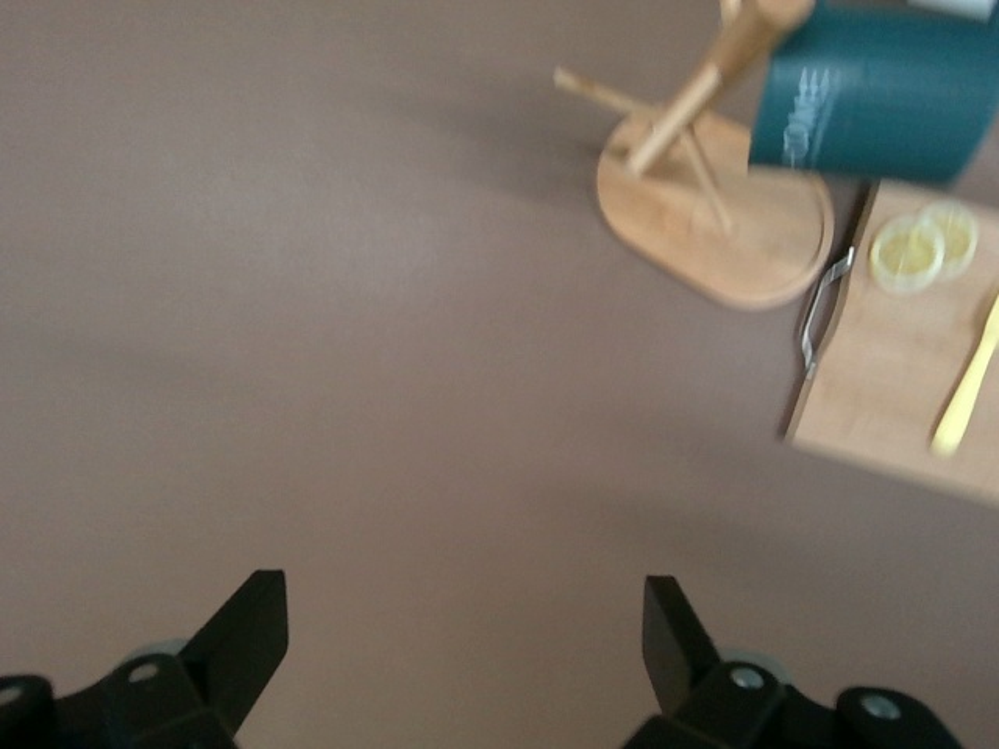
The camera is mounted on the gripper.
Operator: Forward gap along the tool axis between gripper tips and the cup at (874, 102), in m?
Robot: 0.134 meters
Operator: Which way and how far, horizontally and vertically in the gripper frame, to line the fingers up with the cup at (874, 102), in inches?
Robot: right by 7.3 inches, then up by 7.2 inches
